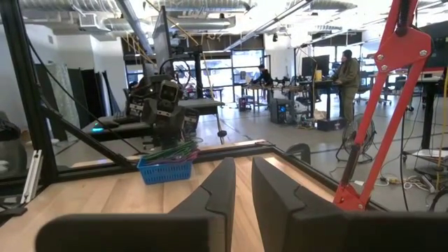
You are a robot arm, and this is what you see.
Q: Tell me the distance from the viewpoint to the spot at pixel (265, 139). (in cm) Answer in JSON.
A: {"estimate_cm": 427.2}
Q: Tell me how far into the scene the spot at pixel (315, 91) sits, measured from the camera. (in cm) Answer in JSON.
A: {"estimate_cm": 476.7}
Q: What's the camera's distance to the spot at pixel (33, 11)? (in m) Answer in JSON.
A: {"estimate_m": 4.319}
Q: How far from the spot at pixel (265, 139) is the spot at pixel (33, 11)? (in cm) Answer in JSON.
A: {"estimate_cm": 507.2}
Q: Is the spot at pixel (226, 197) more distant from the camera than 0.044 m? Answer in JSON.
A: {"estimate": true}
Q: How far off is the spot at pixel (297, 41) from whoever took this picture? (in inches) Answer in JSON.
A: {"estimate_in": 221.0}
